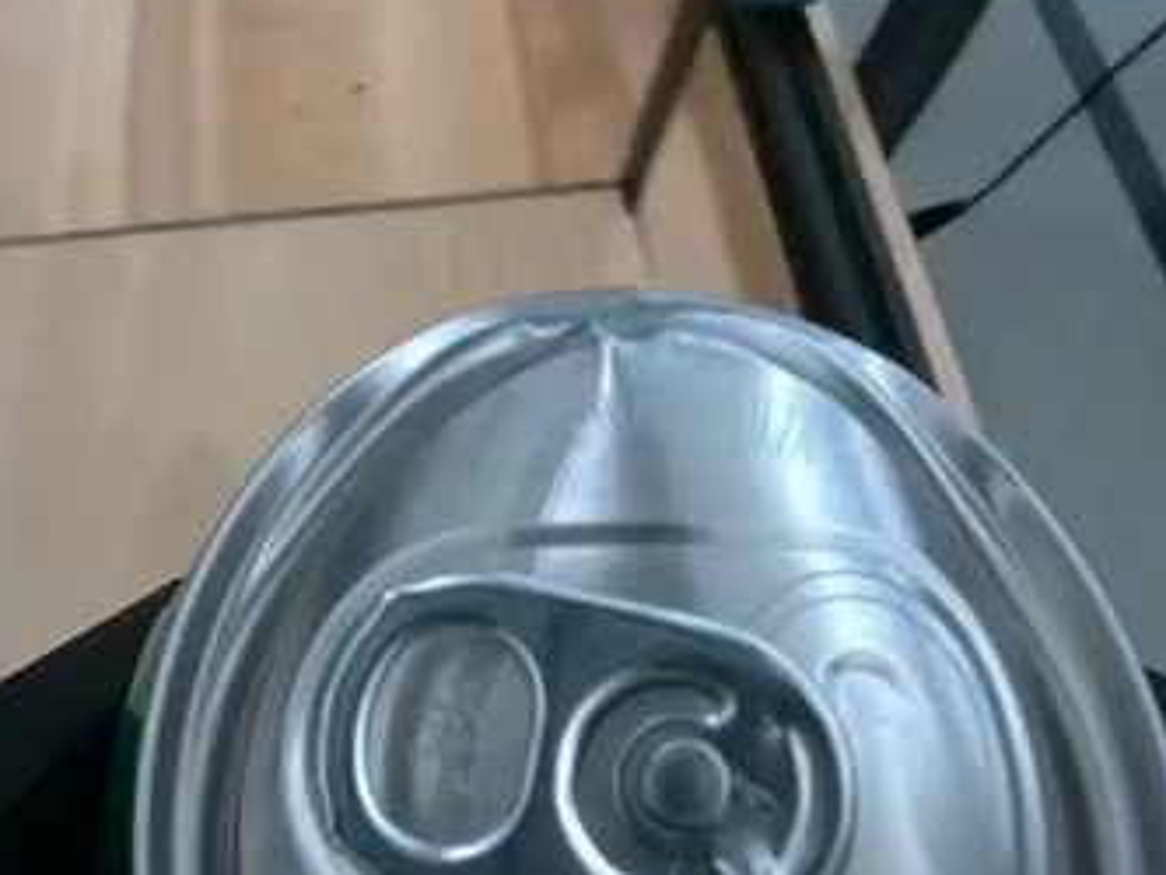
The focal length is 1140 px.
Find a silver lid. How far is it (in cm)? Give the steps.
Pixel: (660, 750)
Edge pixels: (155, 670), (1136, 670)
Size in the image = 1136 − 155 = 981 px
Real size ≈ 6.2 cm
Distance = focal length × real size / size in the image = 1140 × 6.2 / 981 = 7.2 cm
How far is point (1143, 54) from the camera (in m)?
1.571
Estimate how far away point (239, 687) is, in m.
0.071
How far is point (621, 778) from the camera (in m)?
0.067
